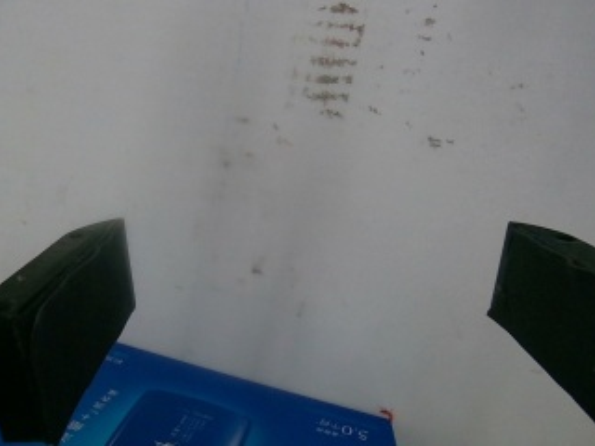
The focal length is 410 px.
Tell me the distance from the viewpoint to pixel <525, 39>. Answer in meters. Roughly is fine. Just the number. 0.25
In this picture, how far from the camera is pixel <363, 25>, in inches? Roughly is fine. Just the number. 10
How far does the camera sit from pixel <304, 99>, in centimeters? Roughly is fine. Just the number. 27
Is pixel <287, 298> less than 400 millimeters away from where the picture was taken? yes
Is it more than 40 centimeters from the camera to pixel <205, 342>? no
